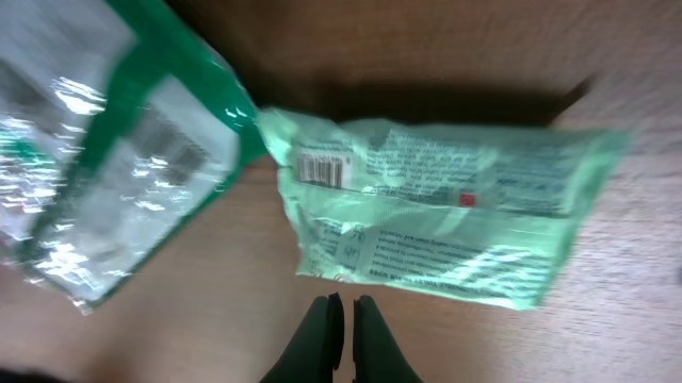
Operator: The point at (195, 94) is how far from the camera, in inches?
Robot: 6.0
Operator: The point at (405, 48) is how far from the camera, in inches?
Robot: 5.2
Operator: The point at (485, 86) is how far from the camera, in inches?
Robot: 5.1
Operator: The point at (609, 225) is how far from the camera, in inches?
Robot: 5.6
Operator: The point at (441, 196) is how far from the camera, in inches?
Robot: 4.8
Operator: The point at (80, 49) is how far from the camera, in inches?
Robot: 6.0
